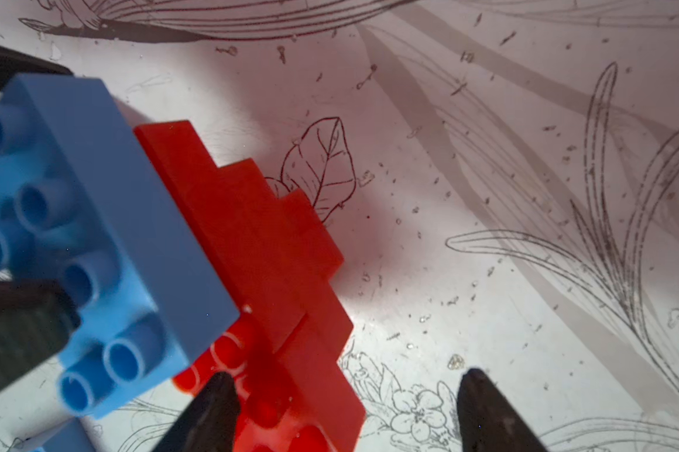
side shift to align with the blue long brick at 134,214 - 46 millimeters left.
TCP to the blue long brick at 134,214 along tool axis - 8 millimeters.
